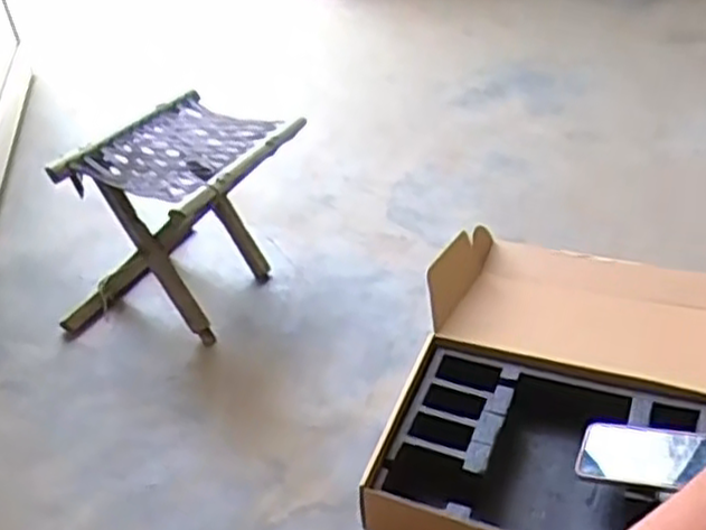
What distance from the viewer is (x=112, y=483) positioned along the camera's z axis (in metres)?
1.041

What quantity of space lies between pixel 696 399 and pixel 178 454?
2.167 feet

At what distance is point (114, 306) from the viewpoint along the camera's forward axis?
1.377 m

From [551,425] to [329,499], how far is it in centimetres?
29.7

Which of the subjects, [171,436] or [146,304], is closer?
[171,436]

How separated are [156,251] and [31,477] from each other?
36.8 centimetres

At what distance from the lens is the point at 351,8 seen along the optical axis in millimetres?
2515

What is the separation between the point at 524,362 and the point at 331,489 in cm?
29.7

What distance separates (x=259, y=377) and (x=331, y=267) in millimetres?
301

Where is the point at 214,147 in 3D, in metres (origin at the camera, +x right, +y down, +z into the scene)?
(-0.219, -0.186, 1.287)

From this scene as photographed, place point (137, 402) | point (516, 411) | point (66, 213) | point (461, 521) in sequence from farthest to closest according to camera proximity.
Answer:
point (66, 213) → point (137, 402) → point (516, 411) → point (461, 521)

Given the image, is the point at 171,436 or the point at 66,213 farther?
the point at 66,213

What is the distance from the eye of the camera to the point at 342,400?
1.136 m

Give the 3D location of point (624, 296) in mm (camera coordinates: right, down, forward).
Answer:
(423, 49, 1254)

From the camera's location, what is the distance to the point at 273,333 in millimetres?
1302

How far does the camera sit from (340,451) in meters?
1.072

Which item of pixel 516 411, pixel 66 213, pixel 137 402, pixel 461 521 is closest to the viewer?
pixel 461 521

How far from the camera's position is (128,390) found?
1.189 metres

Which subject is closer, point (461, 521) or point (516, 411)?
point (461, 521)

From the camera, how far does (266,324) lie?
1.331 meters

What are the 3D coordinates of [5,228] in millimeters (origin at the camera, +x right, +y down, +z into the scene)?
(-674, -71, 1583)

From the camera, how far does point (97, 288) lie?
137.3cm

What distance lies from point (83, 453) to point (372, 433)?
0.385 meters
